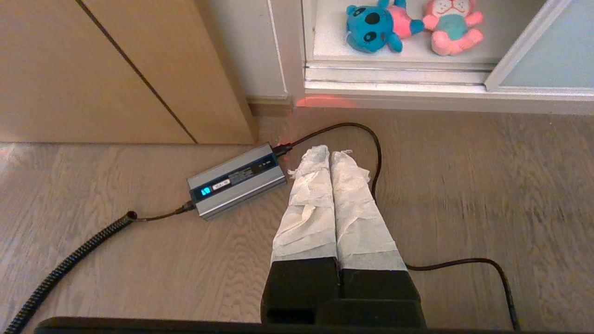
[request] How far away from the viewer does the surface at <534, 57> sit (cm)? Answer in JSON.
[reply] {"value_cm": 67.1}
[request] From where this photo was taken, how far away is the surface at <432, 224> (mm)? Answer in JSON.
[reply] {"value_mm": 728}
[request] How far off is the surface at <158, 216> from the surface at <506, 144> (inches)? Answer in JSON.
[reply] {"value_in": 36.3}
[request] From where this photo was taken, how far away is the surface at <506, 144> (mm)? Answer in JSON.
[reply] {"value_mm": 793}
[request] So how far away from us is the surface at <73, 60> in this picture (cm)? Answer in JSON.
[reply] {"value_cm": 53.5}
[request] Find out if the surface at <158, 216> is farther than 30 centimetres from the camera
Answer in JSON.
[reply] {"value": true}
